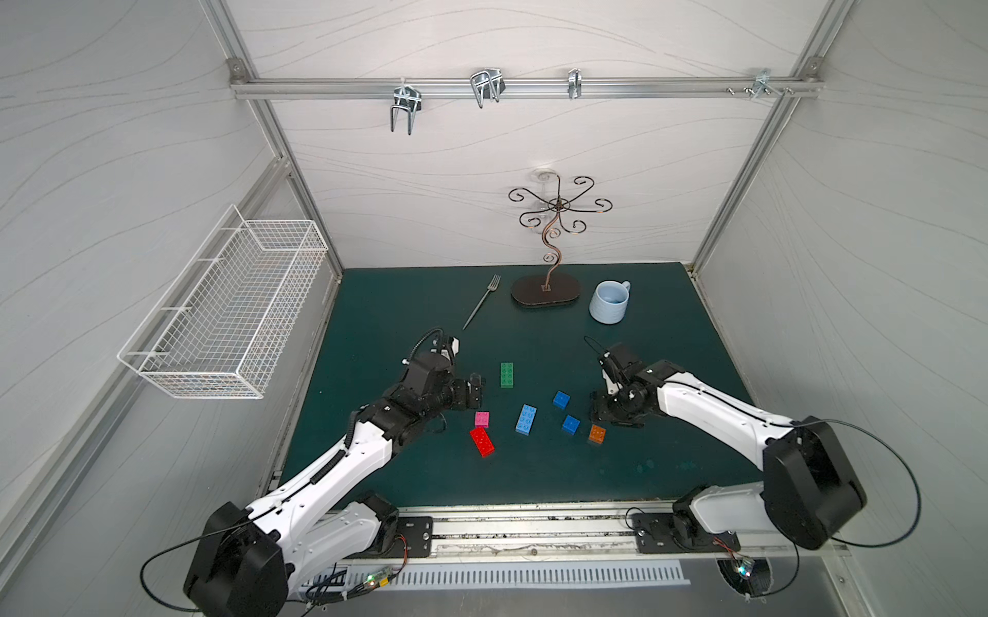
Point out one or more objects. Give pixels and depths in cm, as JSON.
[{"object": "blue square lego brick", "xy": [561, 399], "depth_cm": 92.6}, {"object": "brown metal mug tree", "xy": [537, 290], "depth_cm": 116.8}, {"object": "metal hook", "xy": [762, 82], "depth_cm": 78.6}, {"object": "small metal hook", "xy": [574, 89], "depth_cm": 79.7}, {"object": "aluminium top rail", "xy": [240, 87], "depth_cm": 78.0}, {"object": "white vent strip", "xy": [297, 580], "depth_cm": 46.9}]
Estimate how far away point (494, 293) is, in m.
1.170
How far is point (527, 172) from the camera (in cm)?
99.9
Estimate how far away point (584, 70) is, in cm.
77.6
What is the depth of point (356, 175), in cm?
101.9
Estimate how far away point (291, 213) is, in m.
0.995
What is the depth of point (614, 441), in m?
0.879
